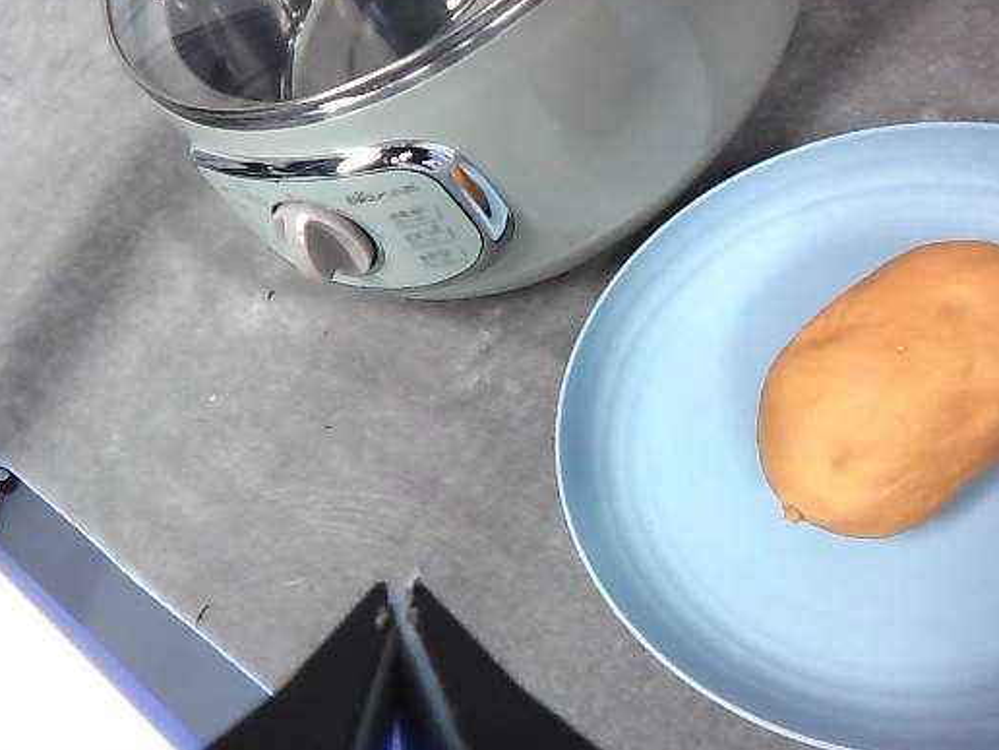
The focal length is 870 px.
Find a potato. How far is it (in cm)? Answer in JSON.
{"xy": [879, 419], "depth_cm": 23.3}
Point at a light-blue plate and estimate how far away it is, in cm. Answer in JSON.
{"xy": [858, 648], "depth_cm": 26.3}
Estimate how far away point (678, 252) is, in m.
0.32
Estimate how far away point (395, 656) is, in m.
0.11
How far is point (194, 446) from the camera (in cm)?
43.0
